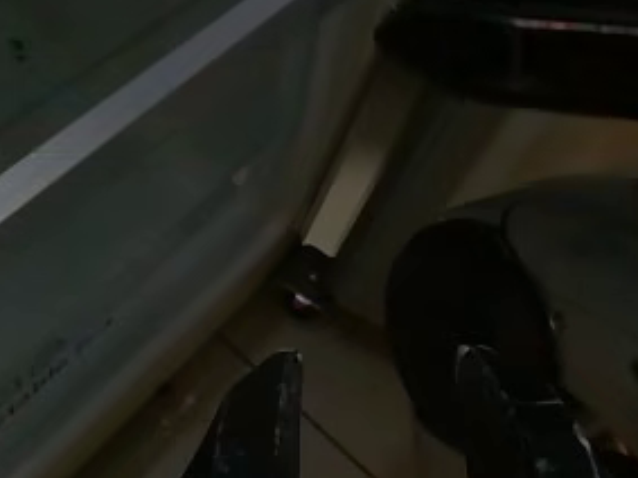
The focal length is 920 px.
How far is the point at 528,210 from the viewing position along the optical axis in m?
0.301

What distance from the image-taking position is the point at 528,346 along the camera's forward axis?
0.302 meters

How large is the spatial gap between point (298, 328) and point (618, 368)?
1.495 ft

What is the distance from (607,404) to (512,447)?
7.69 inches

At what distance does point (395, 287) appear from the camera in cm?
36.0

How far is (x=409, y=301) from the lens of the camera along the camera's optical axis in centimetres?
35.5

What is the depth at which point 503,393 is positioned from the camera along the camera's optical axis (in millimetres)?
93

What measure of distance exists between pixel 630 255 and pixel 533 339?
54mm

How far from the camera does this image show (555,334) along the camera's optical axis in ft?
0.942

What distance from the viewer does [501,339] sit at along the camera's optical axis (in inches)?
12.35

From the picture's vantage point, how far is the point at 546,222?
29.1cm

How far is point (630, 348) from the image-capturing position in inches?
9.81

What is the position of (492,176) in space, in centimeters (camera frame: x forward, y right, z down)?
(46.2, 8.7, -3.1)

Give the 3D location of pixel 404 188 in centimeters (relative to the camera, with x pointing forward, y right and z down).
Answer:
(52.0, 4.8, -2.8)

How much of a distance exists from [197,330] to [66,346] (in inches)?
6.47

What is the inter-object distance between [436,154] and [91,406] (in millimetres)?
257

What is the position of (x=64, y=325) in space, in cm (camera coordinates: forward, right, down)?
(45.7, -12.7, 4.3)

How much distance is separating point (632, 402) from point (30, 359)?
0.305 m
